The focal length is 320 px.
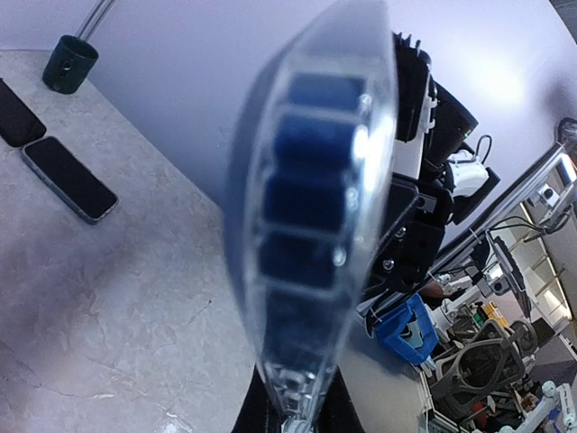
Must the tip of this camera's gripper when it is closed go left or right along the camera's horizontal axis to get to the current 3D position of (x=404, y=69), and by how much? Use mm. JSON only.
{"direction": "right", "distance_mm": 52}

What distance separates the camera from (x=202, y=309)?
0.406 meters

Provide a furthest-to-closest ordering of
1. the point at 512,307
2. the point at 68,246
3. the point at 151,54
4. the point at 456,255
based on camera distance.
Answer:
the point at 512,307 > the point at 456,255 > the point at 151,54 > the point at 68,246

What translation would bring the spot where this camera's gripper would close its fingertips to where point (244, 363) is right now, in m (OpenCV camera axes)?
(-0.060, 0.143, 0.297)

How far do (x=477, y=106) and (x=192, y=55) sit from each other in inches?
24.78

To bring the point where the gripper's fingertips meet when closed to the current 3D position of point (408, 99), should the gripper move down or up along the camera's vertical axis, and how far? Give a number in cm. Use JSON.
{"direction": "up", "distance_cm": 10.7}

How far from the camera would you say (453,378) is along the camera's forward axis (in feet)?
5.822

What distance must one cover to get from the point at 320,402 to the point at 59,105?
59.5 centimetres

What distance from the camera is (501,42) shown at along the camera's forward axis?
52.0cm

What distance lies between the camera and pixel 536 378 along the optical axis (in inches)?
93.05

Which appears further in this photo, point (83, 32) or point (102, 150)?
point (83, 32)

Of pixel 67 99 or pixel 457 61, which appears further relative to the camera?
pixel 457 61

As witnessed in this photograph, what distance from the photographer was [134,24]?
0.585 metres

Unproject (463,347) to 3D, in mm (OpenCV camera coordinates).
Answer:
(1256, 939, 1928)

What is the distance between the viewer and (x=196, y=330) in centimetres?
37.1

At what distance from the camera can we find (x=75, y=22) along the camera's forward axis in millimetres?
524

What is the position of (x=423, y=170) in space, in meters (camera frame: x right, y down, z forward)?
(0.104, -0.036, 0.230)

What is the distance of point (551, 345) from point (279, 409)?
3867 mm

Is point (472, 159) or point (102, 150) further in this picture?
point (102, 150)

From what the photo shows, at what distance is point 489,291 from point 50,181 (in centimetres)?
99.5

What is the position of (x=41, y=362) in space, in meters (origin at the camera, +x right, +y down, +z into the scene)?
(-0.213, 0.124, 0.195)

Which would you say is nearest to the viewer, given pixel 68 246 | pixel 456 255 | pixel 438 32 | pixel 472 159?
pixel 68 246

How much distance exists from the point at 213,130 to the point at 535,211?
80.6 centimetres

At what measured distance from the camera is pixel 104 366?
0.243 m

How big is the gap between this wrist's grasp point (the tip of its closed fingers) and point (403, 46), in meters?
0.143

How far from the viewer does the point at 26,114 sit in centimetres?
33.8

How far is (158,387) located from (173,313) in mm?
105
